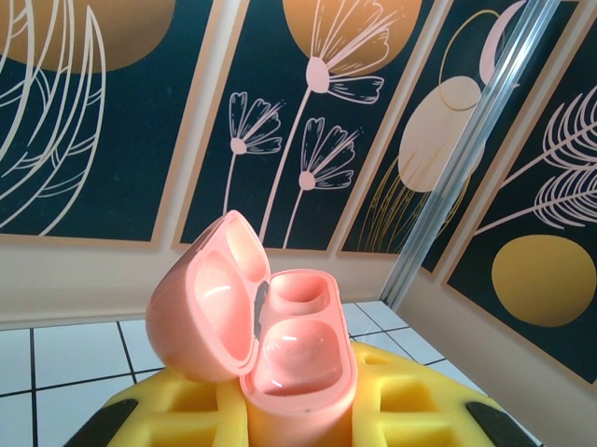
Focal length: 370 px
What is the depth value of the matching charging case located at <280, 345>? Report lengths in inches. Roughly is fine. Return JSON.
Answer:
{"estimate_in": 3}
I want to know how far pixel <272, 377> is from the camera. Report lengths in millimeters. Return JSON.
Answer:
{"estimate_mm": 71}
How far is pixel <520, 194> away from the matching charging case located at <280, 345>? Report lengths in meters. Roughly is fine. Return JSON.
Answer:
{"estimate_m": 0.81}
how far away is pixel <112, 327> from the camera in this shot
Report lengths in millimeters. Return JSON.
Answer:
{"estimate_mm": 508}
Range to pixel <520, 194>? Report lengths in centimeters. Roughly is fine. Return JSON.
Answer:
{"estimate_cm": 74}
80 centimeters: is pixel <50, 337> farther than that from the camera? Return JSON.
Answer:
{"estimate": false}
